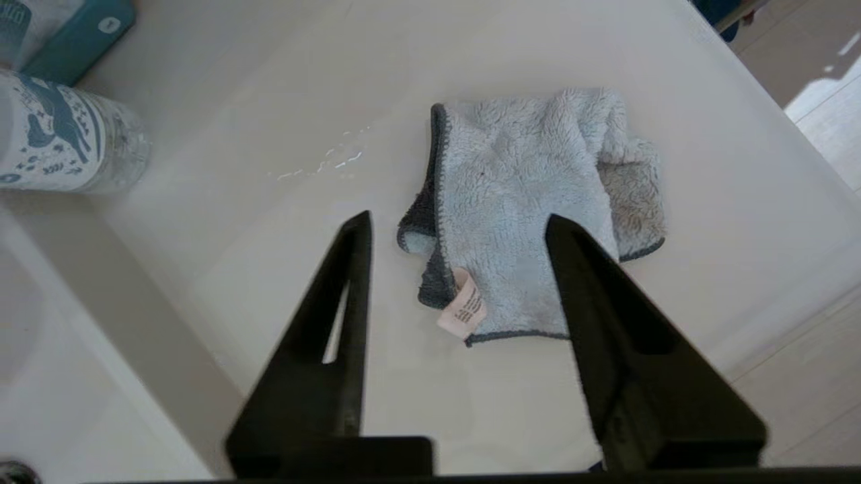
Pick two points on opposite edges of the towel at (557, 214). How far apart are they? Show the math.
Actual span ~ 15.5 cm
Edges: (397, 233), (662, 202)
Span in the image = sqrt((662 - 397)**2 + (233 - 202)**2) = 267 px
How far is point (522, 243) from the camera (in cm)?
22.2
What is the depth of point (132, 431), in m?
0.373
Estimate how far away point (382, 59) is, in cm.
27.6
